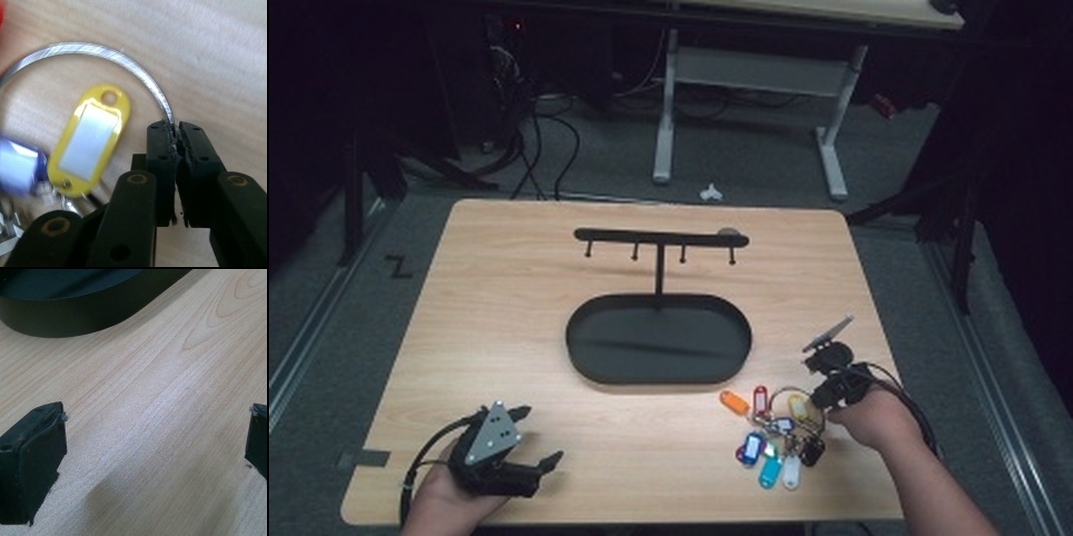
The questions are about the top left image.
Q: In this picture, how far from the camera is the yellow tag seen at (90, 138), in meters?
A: 0.108
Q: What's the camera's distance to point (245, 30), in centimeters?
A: 10.3
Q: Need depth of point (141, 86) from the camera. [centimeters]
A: 10.7
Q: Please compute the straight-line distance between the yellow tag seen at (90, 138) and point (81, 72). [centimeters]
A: 2.9
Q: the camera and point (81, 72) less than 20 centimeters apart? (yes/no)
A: Yes
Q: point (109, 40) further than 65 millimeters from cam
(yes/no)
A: Yes
